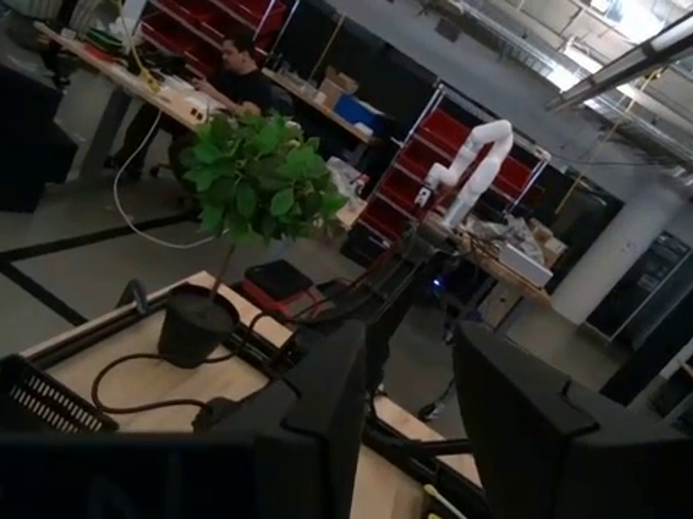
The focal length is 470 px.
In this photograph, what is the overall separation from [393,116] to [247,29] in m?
1.507

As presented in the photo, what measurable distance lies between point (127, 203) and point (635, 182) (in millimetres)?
4791

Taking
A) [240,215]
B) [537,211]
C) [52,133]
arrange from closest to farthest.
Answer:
[240,215], [52,133], [537,211]

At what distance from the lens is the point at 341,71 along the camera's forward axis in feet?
14.557

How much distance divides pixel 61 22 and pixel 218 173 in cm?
242.0

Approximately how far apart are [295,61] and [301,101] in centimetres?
72.6

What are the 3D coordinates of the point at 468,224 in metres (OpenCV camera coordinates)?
(0.712, -0.206, 2.692)

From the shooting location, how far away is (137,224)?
2773 millimetres

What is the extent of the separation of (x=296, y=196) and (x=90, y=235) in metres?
2.186

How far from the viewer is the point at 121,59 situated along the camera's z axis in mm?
2430

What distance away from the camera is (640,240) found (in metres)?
4.880

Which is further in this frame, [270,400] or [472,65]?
[472,65]

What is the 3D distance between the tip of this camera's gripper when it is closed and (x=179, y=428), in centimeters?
64.7

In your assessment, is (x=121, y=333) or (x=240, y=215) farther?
(x=121, y=333)

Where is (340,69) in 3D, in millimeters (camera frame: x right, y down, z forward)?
(-57, -1794, 4434)

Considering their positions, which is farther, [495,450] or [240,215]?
[240,215]

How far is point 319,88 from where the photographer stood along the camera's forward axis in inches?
168.50

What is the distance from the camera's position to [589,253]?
5.040 meters

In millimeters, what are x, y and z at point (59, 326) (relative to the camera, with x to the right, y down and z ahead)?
(-1088, 256, 1821)

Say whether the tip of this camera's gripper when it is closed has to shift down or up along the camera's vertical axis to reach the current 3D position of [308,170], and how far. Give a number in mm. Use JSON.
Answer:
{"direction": "up", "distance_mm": 138}

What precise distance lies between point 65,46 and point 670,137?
184.76 inches

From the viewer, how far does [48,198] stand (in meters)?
2.498

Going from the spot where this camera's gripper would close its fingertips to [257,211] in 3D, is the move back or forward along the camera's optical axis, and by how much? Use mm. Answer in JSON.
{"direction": "forward", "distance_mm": 513}

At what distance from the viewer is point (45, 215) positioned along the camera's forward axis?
93.45 inches

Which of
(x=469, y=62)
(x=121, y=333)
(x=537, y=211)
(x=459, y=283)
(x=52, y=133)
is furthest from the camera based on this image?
(x=469, y=62)

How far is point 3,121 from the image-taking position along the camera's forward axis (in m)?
1.982

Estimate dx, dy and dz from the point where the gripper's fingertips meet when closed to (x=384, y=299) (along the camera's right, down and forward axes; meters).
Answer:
(0.031, 0.028, 0.455)
